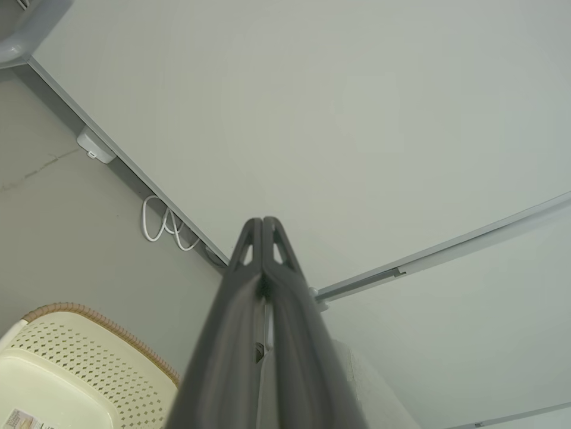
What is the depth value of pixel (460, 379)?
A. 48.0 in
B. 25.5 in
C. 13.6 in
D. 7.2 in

A.

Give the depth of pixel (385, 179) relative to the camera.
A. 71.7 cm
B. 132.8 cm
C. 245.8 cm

A.

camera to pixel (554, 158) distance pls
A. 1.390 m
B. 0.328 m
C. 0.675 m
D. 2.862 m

C.

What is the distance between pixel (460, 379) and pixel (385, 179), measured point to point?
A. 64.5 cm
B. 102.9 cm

B.

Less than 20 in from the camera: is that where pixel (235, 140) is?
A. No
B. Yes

A.

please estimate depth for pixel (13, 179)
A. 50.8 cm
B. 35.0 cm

A.

